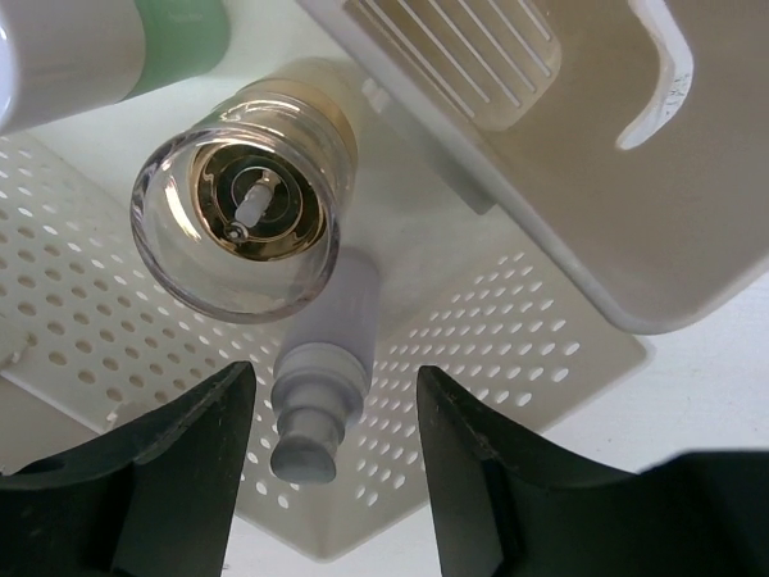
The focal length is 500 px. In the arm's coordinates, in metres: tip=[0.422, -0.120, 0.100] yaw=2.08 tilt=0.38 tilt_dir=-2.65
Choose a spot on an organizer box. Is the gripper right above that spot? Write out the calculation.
Organizer box: at (39, 269)
Where the gripper would land: (335, 372)
Offset right in the picture ≈ -0.092 m
Offset up in the picture ≈ 0.026 m
Picture right, in the arm's axes = (cos(yaw), sin(yaw)) = (cos(2.08), sin(2.08)) = (-0.487, 0.873)
Picture up, in the arm's axes = (-sin(yaw), cos(yaw)) = (-0.873, -0.487)
Move = offset right × picture right + offset up × picture up = -0.092 × (-0.487, 0.873) + 0.026 × (-0.873, -0.487) = (0.022, -0.093) m
Goal = tip + move = (0.422, -0.120) + (0.022, -0.093) = (0.444, -0.213) m
Length of the move = √(0.022² + (-0.093)²) = 0.096 m
Lined up (within 0.02 m)? 0.096 ≥ 0.02, so no
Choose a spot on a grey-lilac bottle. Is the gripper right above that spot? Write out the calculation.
Grey-lilac bottle: at (333, 346)
Where the gripper would land: (335, 372)
Offset right in the picture ≈ -0.001 m
Offset up in the picture ≈ 0.009 m
Picture right, in the arm's axes = (cos(yaw), sin(yaw)) = (cos(2.08), sin(2.08)) = (-0.487, 0.873)
Picture up, in the arm's axes = (-sin(yaw), cos(yaw)) = (-0.873, -0.487)
Move = offset right × picture right + offset up × picture up = -0.001 × (-0.487, 0.873) + 0.009 × (-0.873, -0.487) = (-0.007, -0.005) m
Goal = tip + move = (0.422, -0.120) + (-0.007, -0.005) = (0.415, -0.125) m
Length of the move = √((-0.007)² + (-0.005)²) = 0.009 m
Lined up (within 0.02 m)? 0.009 < 0.02, so yes
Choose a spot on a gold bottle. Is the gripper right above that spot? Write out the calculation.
Gold bottle: at (237, 212)
Where the gripper would land: (335, 372)
Offset right in the picture ≈ -0.017 m
Offset up in the picture ≈ 0.059 m
Picture right, in the arm's axes = (cos(yaw), sin(yaw)) = (cos(2.08), sin(2.08)) = (-0.487, 0.873)
Picture up, in the arm's axes = (-sin(yaw), cos(yaw)) = (-0.873, -0.487)
Move = offset right × picture right + offset up × picture up = -0.017 × (-0.487, 0.873) + 0.059 × (-0.873, -0.487) = (-0.043, -0.044) m
Goal = tip + move = (0.422, -0.120) + (-0.043, -0.044) = (0.379, -0.164) m
Length of the move = √((-0.043)² + (-0.044)²) = 0.062 m
Lined up (within 0.02 m)? 0.062 ≥ 0.02, so no
